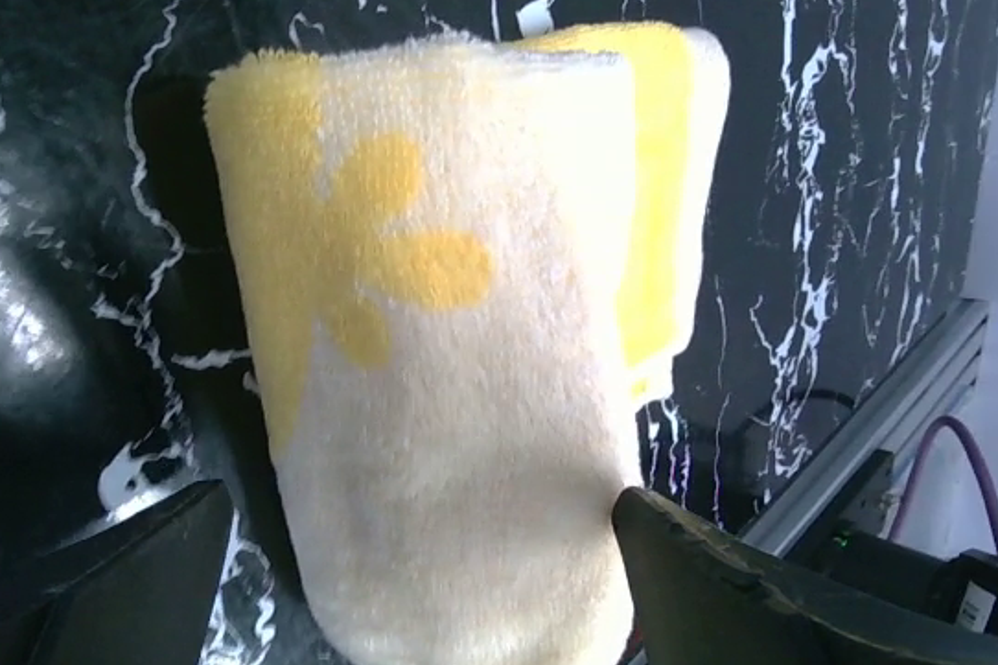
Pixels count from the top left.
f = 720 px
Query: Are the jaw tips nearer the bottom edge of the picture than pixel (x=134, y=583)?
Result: no
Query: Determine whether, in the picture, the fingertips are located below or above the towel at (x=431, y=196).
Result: below
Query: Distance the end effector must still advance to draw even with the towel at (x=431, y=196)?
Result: 0.9 inches
